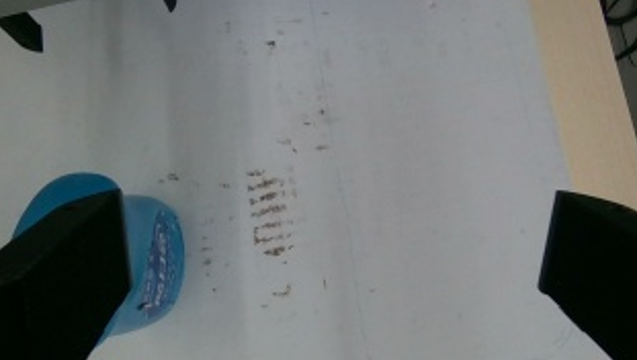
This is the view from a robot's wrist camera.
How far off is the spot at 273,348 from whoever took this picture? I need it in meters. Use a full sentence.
The z-distance from the camera to the spot at 273,348 is 0.347m.
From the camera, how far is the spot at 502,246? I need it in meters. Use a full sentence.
From the viewpoint of this photo, the spot at 502,246 is 0.385m away.
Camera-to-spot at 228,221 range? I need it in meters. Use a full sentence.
The distance between the camera and the spot at 228,221 comes out to 0.359m.
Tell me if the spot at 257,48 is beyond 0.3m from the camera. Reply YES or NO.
YES
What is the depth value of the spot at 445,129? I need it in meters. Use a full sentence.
Relative to the camera, the spot at 445,129 sits at a depth of 0.398m.
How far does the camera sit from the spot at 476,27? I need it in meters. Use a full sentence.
Judging by eye, the spot at 476,27 is 0.419m from the camera.
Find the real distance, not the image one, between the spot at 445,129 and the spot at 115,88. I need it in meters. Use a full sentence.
In the real scene, the spot at 445,129 and the spot at 115,88 are separated by 0.286m, point to point.
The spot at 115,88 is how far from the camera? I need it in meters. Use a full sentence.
The camera depth at the spot at 115,88 is 0.366m.
